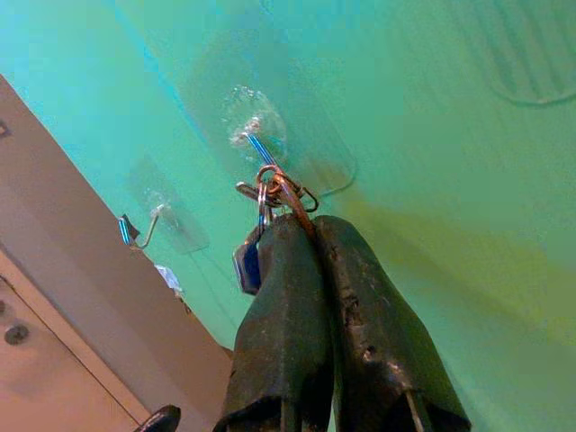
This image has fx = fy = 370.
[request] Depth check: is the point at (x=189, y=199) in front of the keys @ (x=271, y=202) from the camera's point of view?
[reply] no
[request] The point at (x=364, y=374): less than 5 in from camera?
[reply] yes
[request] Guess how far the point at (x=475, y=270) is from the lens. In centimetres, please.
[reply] 9 cm
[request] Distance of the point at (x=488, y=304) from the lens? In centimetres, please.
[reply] 10 cm
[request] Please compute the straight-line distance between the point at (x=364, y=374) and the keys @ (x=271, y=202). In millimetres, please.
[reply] 62 mm
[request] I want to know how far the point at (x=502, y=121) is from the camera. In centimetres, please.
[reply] 7 cm
